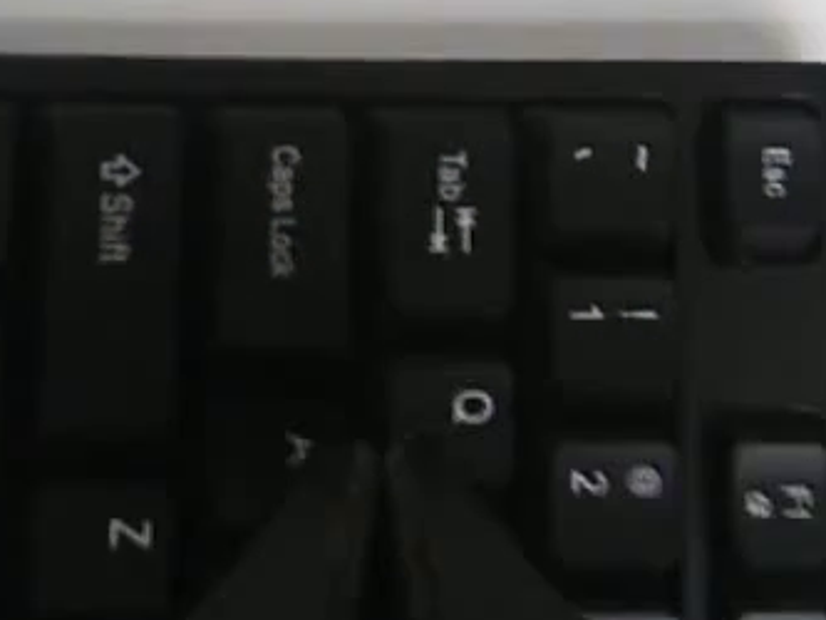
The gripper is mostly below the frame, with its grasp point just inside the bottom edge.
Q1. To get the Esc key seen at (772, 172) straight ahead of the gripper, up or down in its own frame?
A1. You'd move up.

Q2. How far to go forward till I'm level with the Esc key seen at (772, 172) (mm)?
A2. 37 millimeters from the fingertips.

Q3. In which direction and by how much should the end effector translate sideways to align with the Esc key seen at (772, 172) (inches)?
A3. My estimate is 1.8 inches to the right.

